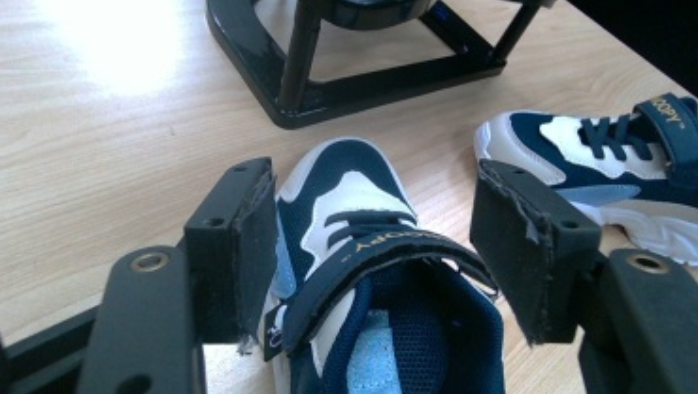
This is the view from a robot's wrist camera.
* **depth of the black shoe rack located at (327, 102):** 304 mm
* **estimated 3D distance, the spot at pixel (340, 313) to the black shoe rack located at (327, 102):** 205 mm
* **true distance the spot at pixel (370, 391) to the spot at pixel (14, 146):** 233 mm
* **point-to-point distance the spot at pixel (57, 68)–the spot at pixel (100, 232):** 132 mm
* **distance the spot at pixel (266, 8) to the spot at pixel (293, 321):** 322 mm
